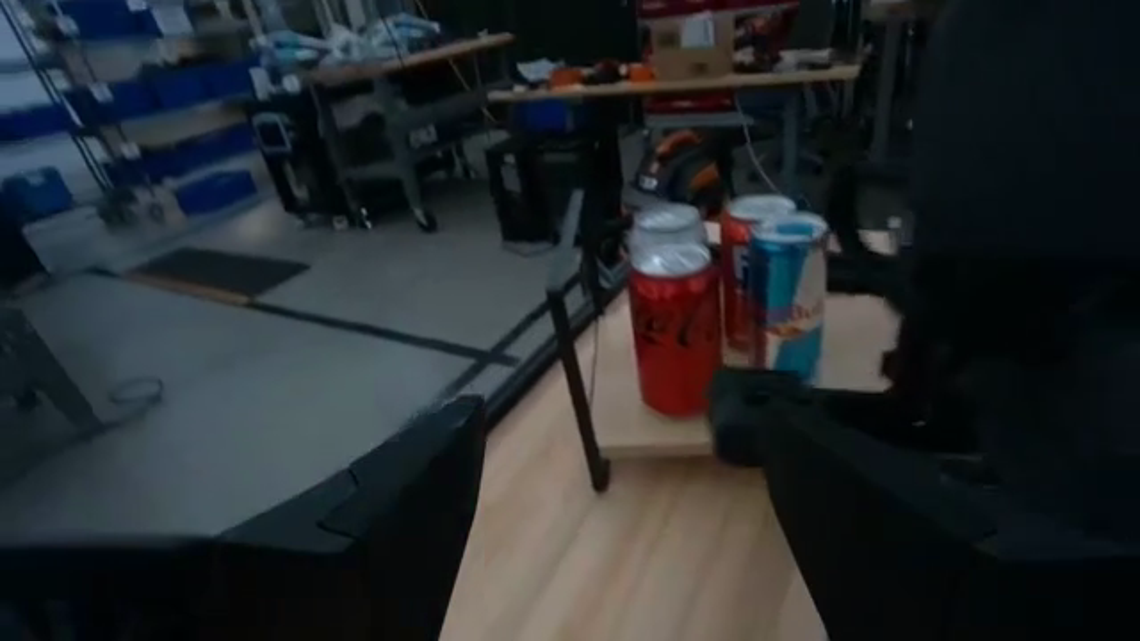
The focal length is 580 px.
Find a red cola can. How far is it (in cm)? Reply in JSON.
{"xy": [674, 282], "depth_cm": 38.8}
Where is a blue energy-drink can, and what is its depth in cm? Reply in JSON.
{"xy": [789, 239], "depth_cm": 38.6}
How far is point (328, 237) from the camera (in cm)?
393.4
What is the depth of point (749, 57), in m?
2.65
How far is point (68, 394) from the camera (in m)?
2.20
